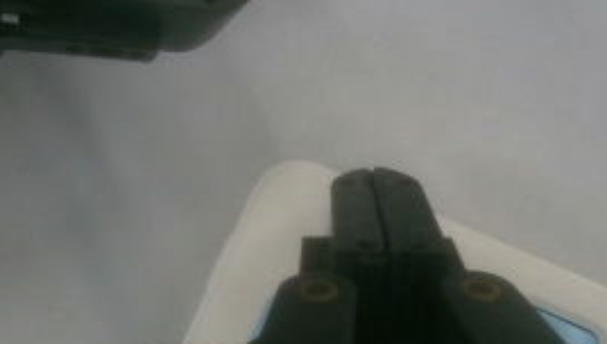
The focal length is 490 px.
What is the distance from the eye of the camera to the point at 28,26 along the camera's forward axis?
0.285 ft

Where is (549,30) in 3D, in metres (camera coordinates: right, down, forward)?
(0.071, -0.041, 0.139)

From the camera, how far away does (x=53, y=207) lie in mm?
164

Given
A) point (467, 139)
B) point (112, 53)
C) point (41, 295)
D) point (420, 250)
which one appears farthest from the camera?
point (41, 295)

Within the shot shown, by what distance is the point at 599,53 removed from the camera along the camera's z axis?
135 mm

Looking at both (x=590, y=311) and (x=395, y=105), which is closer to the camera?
(x=590, y=311)

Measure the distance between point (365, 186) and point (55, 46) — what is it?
0.207 ft

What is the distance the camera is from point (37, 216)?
0.542 feet

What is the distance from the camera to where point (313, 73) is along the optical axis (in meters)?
0.153

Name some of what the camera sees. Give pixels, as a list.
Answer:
- blue socket (576, 333)

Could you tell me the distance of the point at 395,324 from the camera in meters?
0.076

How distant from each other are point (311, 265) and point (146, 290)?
0.092 meters

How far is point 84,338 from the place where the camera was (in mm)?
155

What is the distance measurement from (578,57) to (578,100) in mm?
13

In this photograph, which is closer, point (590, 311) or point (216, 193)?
point (590, 311)

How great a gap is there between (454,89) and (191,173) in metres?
0.084

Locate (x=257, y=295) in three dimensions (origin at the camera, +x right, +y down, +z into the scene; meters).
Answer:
(-0.011, 0.029, 0.116)

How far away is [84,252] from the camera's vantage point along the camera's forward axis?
160 mm
